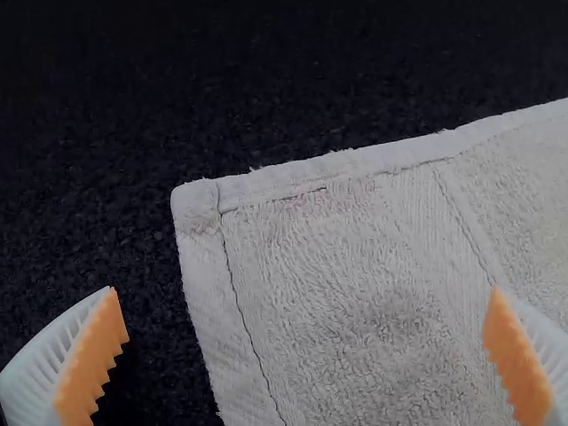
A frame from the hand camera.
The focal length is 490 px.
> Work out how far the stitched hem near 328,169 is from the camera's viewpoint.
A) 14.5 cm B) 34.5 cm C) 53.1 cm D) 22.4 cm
A
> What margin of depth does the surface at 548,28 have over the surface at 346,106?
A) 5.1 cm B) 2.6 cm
A
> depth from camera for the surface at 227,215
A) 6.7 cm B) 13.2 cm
B
